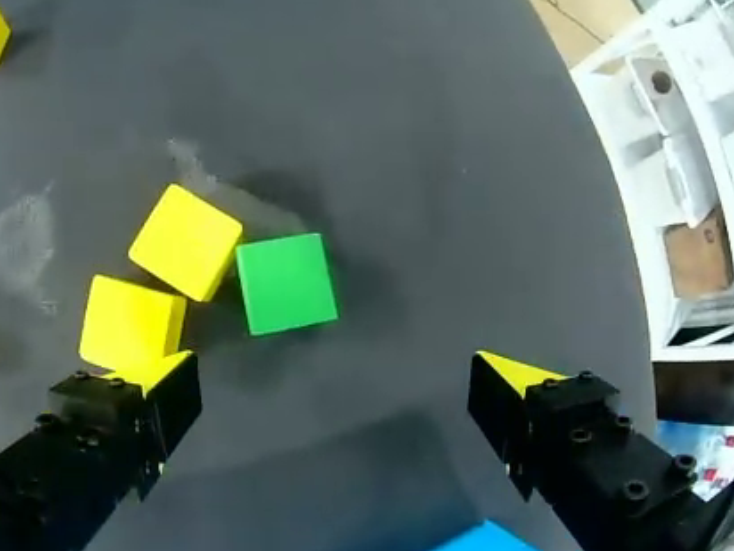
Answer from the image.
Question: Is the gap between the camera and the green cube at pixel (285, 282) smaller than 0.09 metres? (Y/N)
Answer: N

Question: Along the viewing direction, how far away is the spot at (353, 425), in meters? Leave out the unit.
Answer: 0.147

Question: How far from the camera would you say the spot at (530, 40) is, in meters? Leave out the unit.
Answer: 0.196

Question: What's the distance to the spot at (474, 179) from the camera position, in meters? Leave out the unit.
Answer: 0.172

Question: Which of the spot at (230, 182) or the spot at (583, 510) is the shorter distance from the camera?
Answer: spot at (583, 510)

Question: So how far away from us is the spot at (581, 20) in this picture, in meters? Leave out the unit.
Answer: 1.284

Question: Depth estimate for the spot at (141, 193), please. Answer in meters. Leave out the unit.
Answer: 0.131

